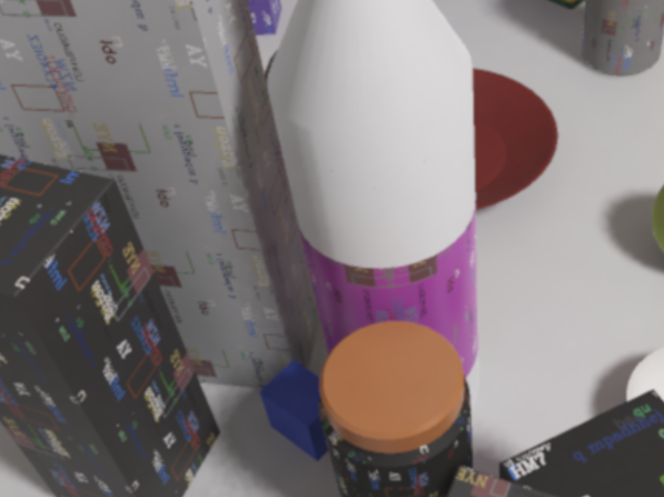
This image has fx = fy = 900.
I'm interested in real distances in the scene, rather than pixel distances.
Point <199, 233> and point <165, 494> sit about 149 millimeters from each other.
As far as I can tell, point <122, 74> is 401 millimeters from the camera.
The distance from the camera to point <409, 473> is 395 millimeters.
